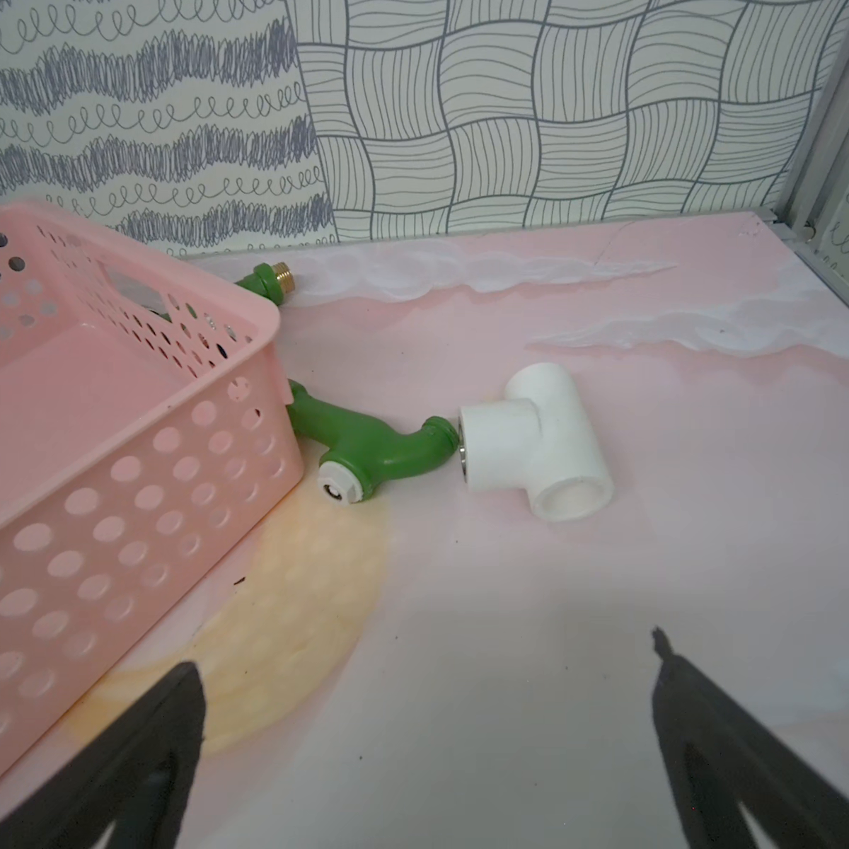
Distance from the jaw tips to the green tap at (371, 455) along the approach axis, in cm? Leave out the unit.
13
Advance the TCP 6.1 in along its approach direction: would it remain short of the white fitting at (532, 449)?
No
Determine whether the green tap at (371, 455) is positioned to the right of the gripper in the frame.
No
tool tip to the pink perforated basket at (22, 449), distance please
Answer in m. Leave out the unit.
0.30
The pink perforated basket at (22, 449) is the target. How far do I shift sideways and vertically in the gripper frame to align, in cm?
left 24, down 5
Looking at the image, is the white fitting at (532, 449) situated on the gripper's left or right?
right
